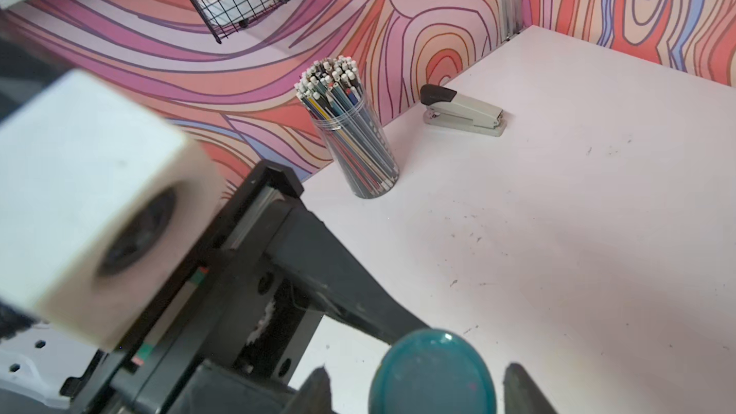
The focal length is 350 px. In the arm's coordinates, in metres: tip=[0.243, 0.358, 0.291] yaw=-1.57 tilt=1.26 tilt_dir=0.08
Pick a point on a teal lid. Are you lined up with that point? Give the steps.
Teal lid: at (431, 398)
Where the gripper would land if lowered vertically: (422, 384)
Offset right in the picture ≈ 0.004 m
Offset up in the picture ≈ -0.005 m
Picture right, in the arm's axes = (cos(yaw), sin(yaw)) = (cos(-1.57), sin(-1.57)) = (0.001, -1.000)
Picture up, in the arm's axes = (-sin(yaw), cos(yaw)) = (1.000, 0.001)
Move = offset right · picture right + offset up · picture up = 0.004 · (0.001, -1.000) + (-0.005) · (1.000, 0.001) = (-0.005, -0.004) m
New position = tip + move = (0.243, 0.358) + (-0.005, -0.004) = (0.238, 0.354) m
Distance to move = √((-0.005)² + (-0.004)²) = 0.006 m
Lined up (within 0.02 m)? 0.006 < 0.02, so yes
